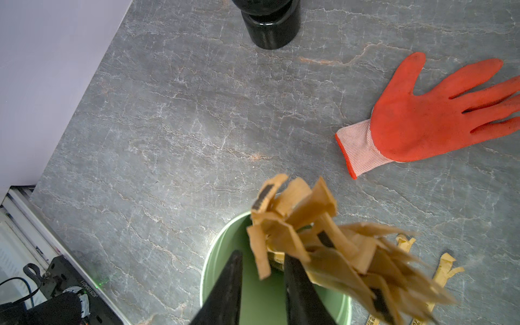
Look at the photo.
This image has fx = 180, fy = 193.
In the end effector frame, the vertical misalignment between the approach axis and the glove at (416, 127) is 13mm up.
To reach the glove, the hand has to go right.
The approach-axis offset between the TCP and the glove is 172mm.
